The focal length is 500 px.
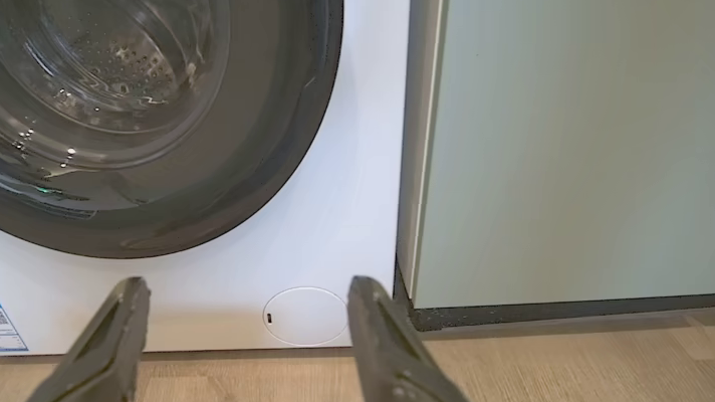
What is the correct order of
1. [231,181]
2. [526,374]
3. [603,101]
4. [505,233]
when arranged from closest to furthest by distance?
[231,181]
[603,101]
[505,233]
[526,374]

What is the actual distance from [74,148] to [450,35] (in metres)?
0.402

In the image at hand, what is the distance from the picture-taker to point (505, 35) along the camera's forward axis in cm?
50.8

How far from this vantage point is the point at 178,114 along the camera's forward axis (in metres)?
0.486

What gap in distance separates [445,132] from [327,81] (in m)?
0.161

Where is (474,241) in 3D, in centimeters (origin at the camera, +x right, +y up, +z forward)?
(13.5, -4.9, 63.9)

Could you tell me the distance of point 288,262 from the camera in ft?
1.975

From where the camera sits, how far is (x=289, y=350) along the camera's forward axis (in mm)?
717

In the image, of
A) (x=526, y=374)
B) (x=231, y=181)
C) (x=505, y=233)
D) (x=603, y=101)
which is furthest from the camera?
(x=526, y=374)

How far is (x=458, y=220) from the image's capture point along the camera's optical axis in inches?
24.35

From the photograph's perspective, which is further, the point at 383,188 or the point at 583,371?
the point at 583,371

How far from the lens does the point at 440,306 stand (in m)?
0.696

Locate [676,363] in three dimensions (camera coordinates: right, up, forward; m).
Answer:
(0.407, -0.212, 0.735)

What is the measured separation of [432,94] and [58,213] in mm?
418

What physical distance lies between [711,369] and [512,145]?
425mm

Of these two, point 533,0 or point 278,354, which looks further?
point 278,354

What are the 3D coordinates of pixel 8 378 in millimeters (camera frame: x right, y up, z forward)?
(-522, -271, 649)

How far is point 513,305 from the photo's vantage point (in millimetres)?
714

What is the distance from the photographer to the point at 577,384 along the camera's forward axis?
701mm

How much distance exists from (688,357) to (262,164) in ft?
2.061

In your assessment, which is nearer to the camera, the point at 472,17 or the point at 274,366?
the point at 472,17

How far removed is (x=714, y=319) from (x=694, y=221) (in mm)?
223

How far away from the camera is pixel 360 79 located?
1.605ft
